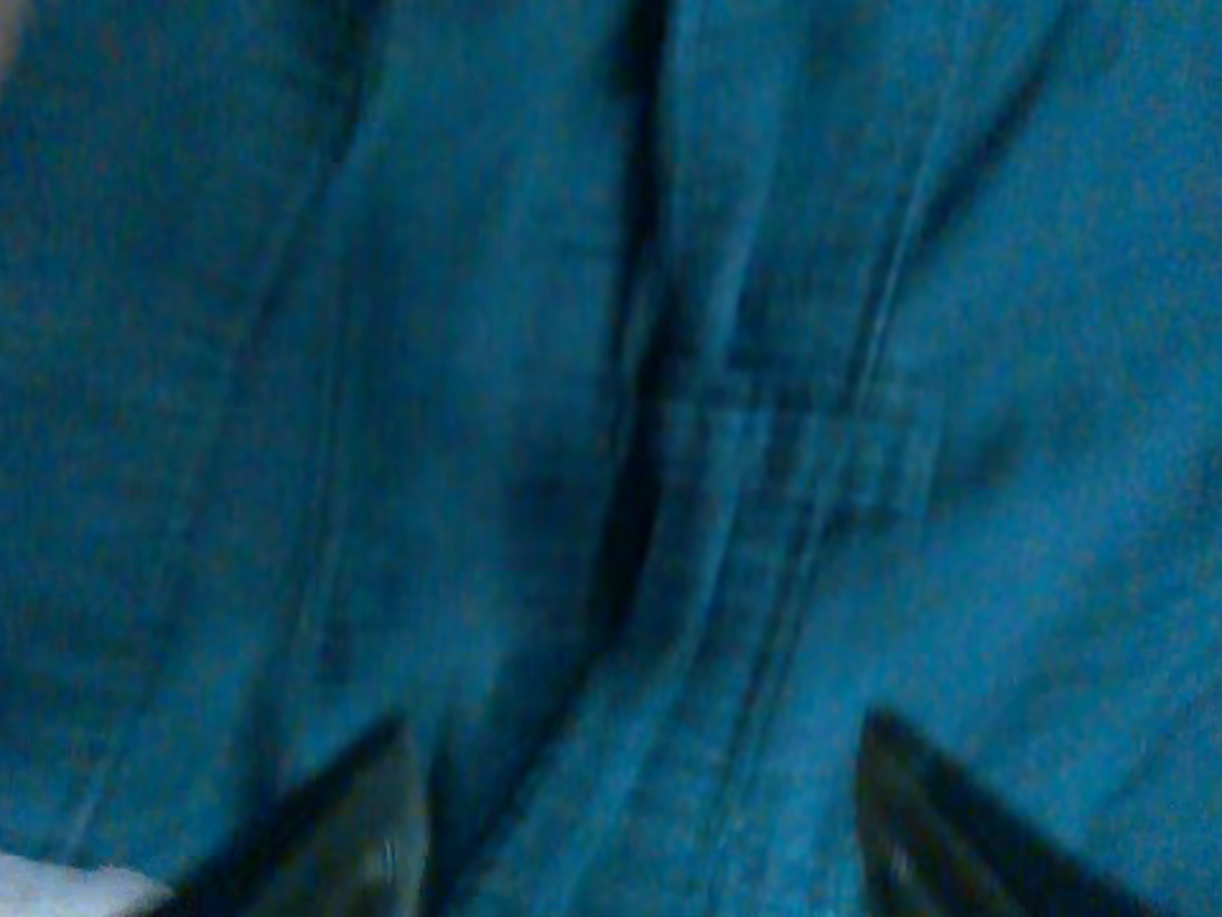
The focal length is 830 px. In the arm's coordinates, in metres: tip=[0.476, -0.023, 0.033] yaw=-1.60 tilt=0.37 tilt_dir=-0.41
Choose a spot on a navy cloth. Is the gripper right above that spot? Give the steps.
Navy cloth: pixel (617, 383)
Spot straight below the gripper: (605, 647)
Offset right in the picture ≈ 0.002 m
Offset up in the picture ≈ 0.041 m
Picture right, in the arm's axes = (cos(yaw), sin(yaw)) = (cos(-1.60), sin(-1.60)) = (-0.029, -1.000)
Picture up, in the arm's axes = (-sin(yaw), cos(yaw)) = (1.000, -0.029)
Move = offset right * picture right + offset up * picture up = 0.002 * (-0.029, -1.000) + 0.041 * (1.000, -0.029) = (0.041, -0.003) m
Goal = tip + move = (0.476, -0.023) + (0.041, -0.003) = (0.517, -0.026) m
Distance to move = sqrt(0.041^2 + (-0.003)^2) = 0.041 m
Lined up (within 0.02 m)? 0.041 >= 0.02, so no
